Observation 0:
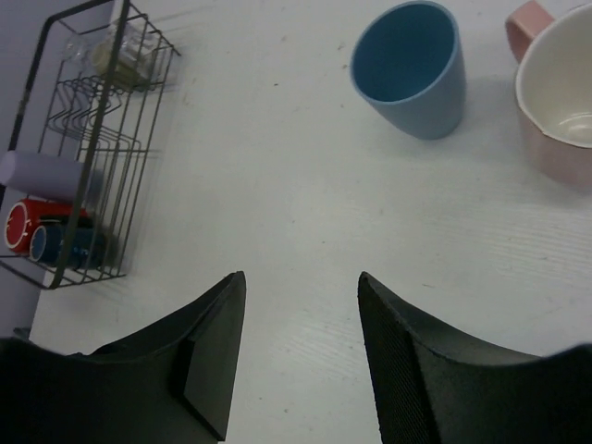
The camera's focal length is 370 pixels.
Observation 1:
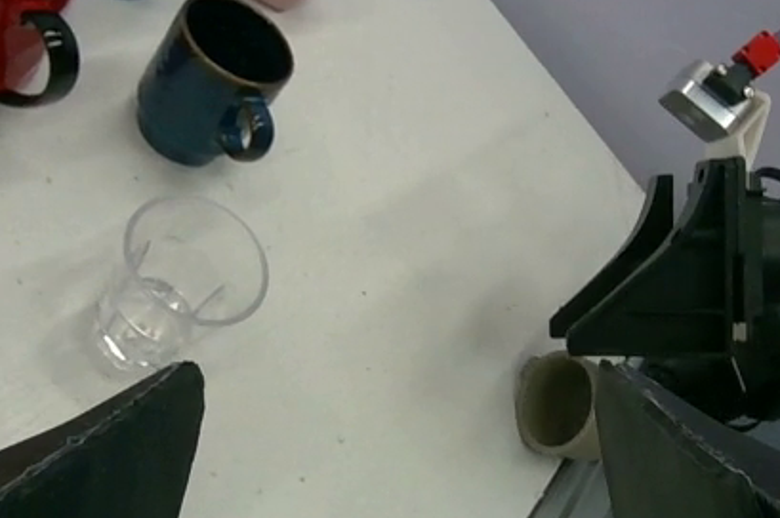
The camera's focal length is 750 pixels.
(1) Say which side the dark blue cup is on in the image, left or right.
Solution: Left.
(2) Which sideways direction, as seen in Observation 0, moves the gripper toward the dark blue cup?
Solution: Right.
